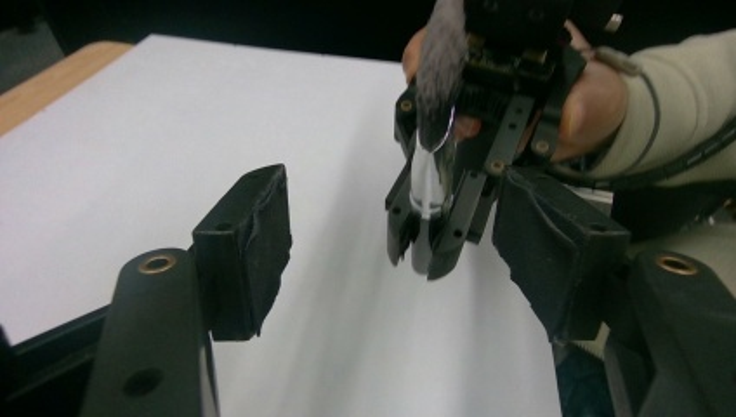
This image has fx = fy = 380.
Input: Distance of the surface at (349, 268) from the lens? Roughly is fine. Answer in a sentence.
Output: The estimated depth of the surface at (349, 268) from the camera is 27 cm.
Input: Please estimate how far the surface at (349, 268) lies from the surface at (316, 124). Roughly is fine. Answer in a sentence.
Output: The distance of the surface at (349, 268) from the surface at (316, 124) is about 19 cm.
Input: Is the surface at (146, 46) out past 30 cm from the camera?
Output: yep
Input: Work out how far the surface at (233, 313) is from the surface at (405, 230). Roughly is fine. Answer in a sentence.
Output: Taking depth into account, the surface at (233, 313) and the surface at (405, 230) are 7 cm apart.
